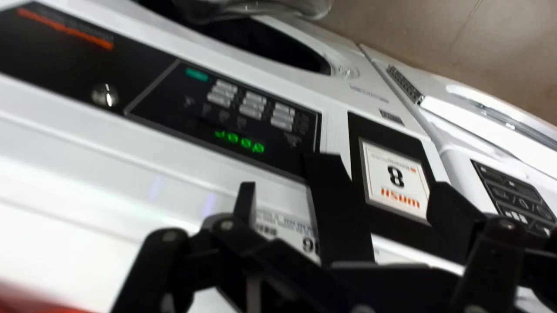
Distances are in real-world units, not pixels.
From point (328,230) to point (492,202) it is 25.6cm.
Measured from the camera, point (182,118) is 28.3cm away.
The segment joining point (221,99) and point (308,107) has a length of 11.0cm.
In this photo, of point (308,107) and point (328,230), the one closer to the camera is point (328,230).
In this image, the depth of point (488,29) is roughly 116.4cm.
